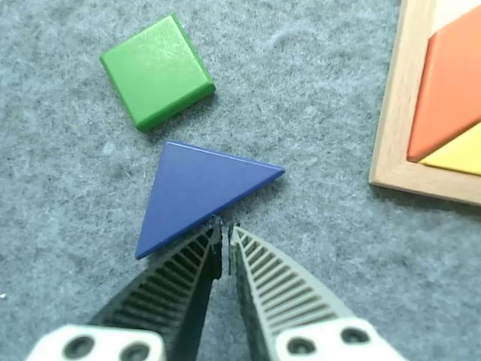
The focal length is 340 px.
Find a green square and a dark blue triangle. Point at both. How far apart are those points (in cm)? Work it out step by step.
Green square: pixel (159, 75), depth ≈ 13.4 cm
Dark blue triangle: pixel (199, 180), depth ≈ 12.7 cm
Difference in the image plane ≈ 4.5 cm
Depth difference = 13.4 - 12.7 = 0.7 cm
Distance = sqrt(difference in the image plane^2 + depth difference^2) = sqrt(4.5^2 + 0.7^2) = 4.6 cm
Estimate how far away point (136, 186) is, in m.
0.139
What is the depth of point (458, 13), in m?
0.128
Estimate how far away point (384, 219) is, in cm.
12.9
